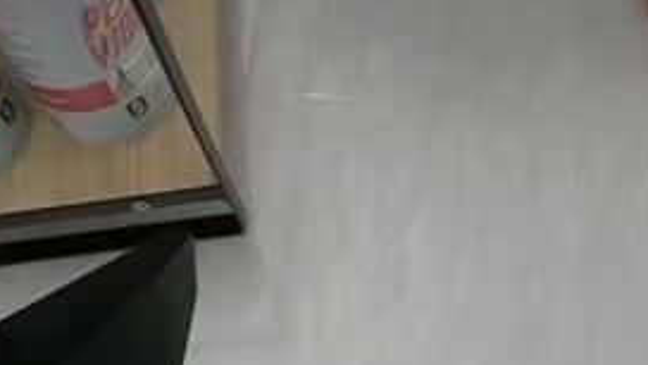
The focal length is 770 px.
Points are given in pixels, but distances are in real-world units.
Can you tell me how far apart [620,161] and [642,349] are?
0.285 feet

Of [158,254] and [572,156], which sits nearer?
[158,254]

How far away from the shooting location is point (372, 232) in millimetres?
348

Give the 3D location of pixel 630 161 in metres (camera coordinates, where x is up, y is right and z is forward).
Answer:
(0.010, 0.142, 0.351)

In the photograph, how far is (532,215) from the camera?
0.344 meters

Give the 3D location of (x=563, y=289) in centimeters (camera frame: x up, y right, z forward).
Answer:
(-4.6, 10.3, 32.9)

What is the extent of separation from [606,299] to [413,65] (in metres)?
0.145

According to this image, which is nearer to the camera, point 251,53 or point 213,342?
point 213,342

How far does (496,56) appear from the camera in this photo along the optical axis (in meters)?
0.383

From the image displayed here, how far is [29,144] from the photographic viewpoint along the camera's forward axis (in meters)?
0.326

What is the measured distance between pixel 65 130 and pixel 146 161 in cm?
3.6

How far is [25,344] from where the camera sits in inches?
2.91

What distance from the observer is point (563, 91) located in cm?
37.1

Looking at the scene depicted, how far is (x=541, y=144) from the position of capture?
359mm

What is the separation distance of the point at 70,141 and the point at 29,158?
0.018m

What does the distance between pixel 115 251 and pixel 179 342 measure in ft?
0.866

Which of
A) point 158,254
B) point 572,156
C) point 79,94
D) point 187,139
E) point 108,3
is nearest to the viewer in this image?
point 158,254

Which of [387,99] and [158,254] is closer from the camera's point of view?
[158,254]

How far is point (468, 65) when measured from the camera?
383 millimetres

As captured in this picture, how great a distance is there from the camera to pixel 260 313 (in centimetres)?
33.7

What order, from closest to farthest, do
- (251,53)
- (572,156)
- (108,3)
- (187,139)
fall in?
(108,3) → (187,139) → (572,156) → (251,53)

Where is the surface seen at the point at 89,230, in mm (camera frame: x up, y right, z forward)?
(-21, -104, 349)

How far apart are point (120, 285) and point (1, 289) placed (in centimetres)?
29.2
